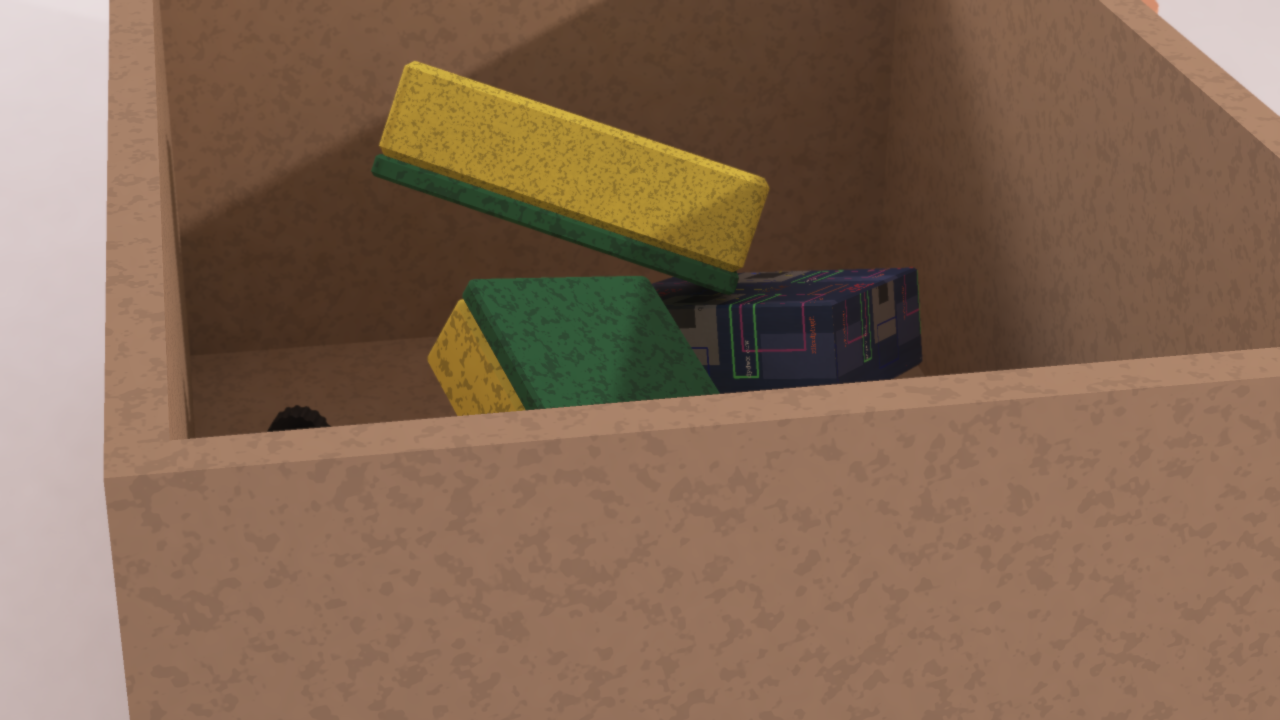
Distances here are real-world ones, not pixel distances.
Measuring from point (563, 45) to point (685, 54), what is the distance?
0.134 feet

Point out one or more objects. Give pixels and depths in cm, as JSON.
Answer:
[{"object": "sponge", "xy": [570, 177], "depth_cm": 60.6}]

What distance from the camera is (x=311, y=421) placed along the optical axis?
70.2cm

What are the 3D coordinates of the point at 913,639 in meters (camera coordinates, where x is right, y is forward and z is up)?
(0.050, 0.425, -0.051)

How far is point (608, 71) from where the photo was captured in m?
0.76

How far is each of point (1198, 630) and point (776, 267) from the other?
382 mm

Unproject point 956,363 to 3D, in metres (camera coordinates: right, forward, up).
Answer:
(0.100, 0.737, -0.001)

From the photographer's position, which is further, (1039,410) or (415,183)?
(415,183)

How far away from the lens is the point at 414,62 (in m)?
0.61

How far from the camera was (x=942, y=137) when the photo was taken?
2.403 ft

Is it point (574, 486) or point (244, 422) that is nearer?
point (574, 486)

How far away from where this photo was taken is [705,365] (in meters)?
0.62

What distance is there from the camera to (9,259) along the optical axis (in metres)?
0.85

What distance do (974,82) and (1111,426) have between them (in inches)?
11.90

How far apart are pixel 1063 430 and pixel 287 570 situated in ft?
0.45

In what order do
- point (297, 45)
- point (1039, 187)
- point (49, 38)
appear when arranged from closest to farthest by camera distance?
1. point (1039, 187)
2. point (297, 45)
3. point (49, 38)

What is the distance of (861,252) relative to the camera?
80.9 cm

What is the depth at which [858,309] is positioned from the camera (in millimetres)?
621
